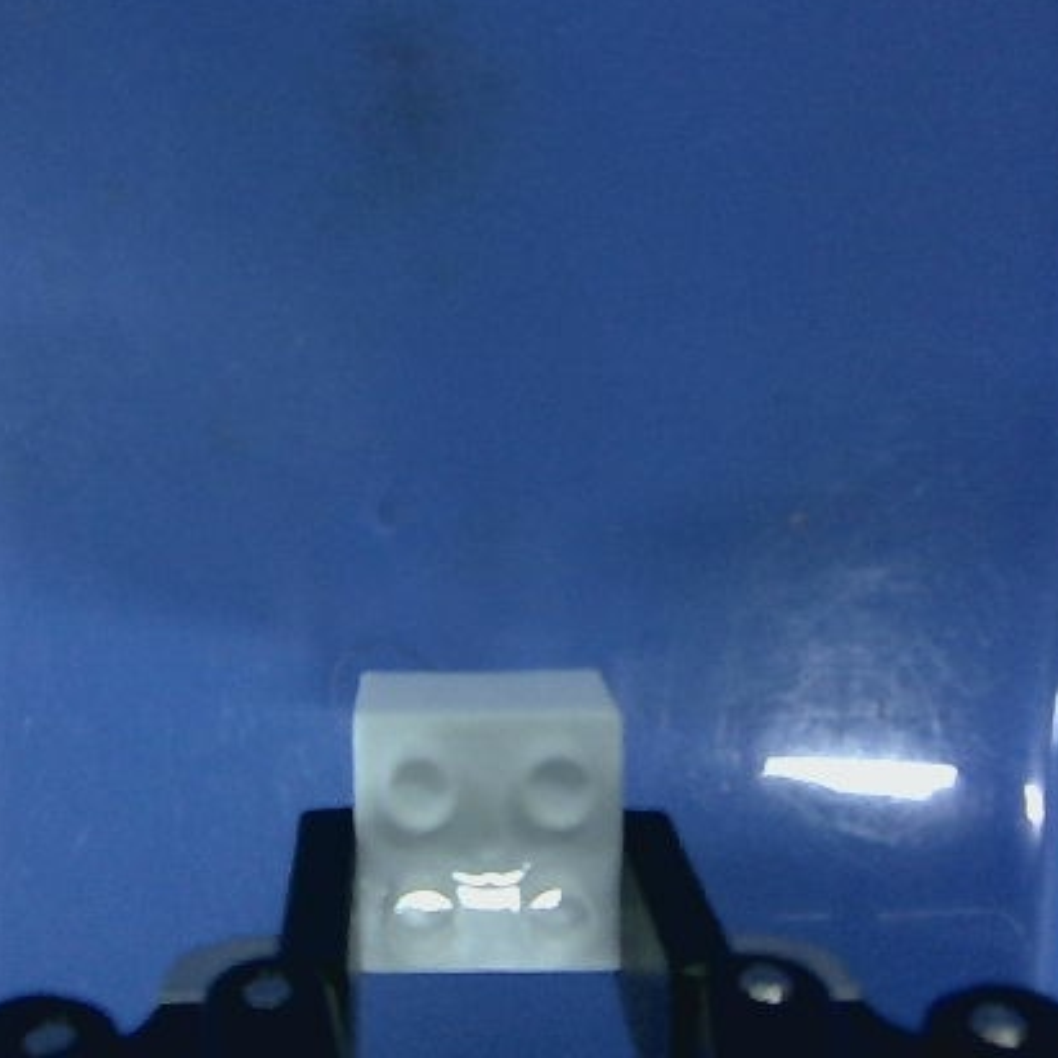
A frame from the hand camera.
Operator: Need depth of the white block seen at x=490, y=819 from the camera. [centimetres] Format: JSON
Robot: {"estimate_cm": 14.7}
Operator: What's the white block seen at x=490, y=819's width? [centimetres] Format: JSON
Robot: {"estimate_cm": 3.3}
